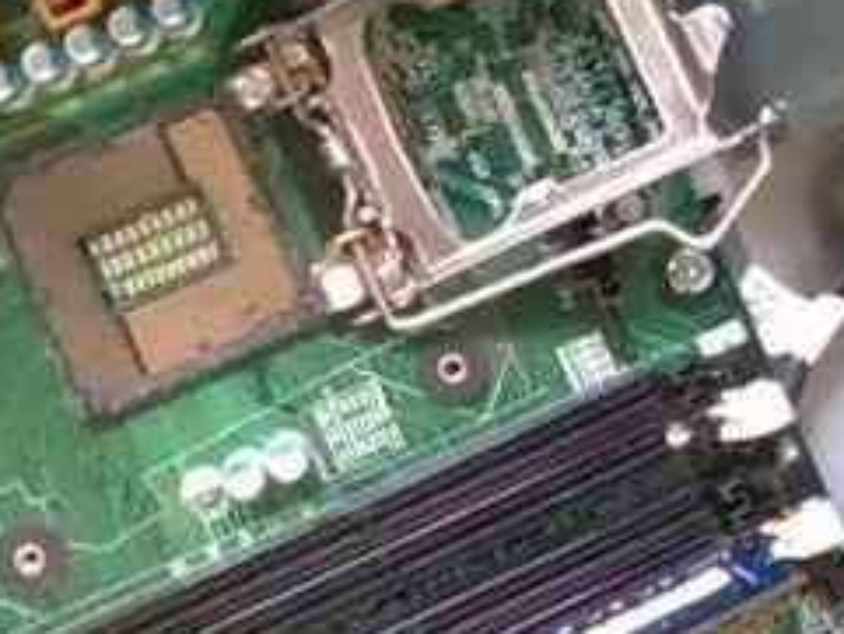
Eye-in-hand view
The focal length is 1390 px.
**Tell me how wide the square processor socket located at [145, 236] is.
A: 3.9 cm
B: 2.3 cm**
A

